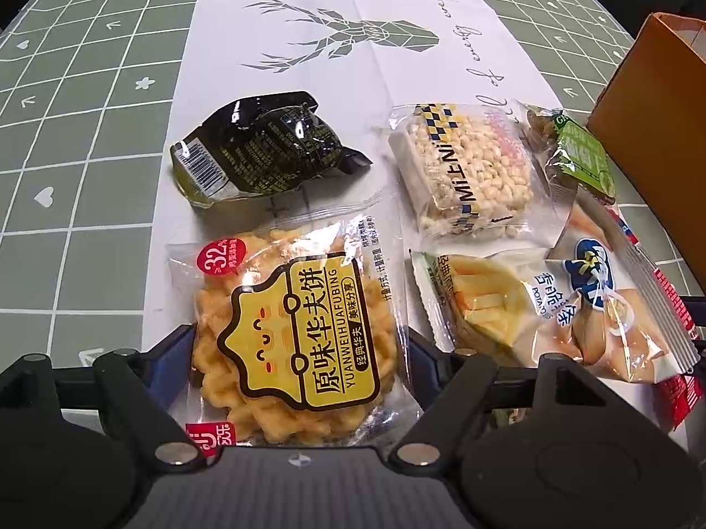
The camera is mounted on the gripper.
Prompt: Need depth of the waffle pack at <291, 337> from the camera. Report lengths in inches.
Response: approximately 5 inches

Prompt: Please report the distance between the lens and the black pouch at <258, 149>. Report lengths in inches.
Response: approximately 8 inches

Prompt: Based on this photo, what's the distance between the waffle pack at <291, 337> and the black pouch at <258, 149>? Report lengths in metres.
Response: approximately 0.10 metres

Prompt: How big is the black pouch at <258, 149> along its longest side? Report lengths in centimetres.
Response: approximately 9 centimetres

